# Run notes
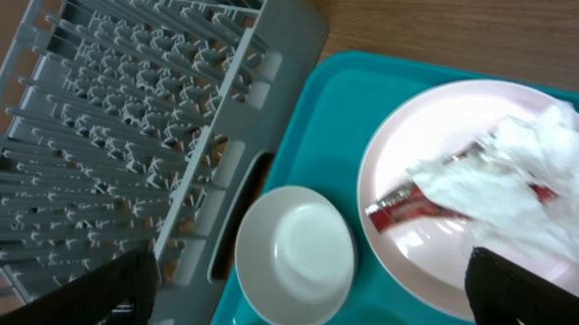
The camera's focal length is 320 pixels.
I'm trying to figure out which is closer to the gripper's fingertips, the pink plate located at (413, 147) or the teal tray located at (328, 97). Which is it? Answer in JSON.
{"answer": "pink plate"}
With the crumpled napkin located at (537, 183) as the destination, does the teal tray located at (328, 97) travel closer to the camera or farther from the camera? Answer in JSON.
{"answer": "closer"}
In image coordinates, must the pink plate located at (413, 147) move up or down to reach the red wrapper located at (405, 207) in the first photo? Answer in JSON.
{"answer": "down"}
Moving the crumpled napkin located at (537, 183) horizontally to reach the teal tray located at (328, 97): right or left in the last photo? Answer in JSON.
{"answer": "left"}
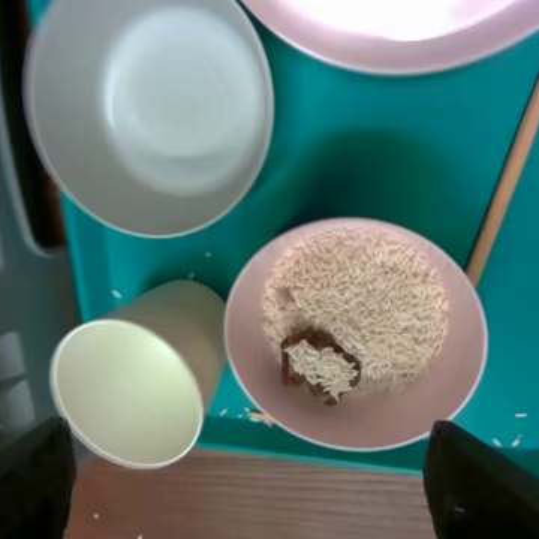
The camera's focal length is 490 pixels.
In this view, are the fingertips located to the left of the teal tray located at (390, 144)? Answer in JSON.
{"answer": true}
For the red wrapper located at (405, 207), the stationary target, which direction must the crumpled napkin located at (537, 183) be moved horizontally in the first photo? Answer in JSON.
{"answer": "left"}
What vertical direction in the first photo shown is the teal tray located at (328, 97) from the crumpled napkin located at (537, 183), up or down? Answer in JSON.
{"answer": "up"}
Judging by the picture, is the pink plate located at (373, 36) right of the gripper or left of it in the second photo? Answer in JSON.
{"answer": "right"}
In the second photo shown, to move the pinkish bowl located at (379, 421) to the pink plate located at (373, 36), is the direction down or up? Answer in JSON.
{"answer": "up"}
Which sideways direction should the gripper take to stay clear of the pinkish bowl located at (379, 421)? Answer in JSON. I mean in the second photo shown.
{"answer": "left"}
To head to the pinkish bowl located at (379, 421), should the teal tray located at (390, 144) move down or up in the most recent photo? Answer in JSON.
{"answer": "down"}
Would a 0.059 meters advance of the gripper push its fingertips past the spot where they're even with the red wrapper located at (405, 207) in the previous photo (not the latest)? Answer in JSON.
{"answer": false}
